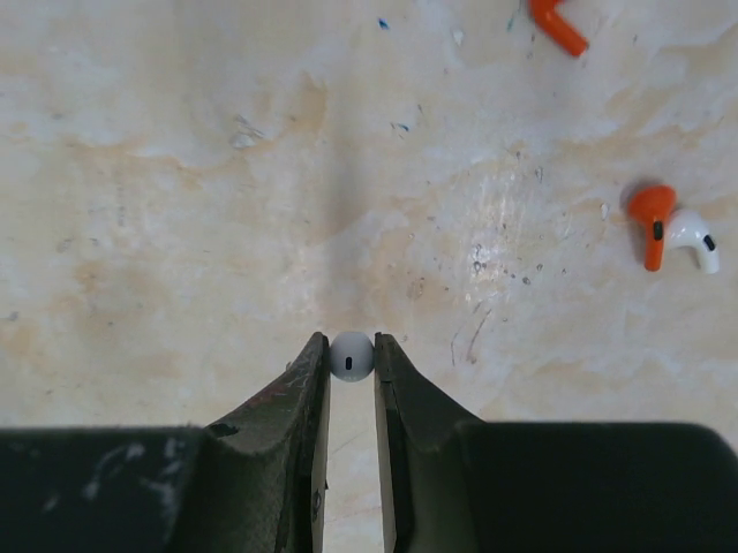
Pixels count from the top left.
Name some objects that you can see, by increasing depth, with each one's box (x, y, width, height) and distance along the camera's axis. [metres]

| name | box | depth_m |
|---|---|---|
| orange earbud | [529, 0, 59, 56] | 0.149 |
| orange earbud | [627, 184, 50, 88] | 0.163 |

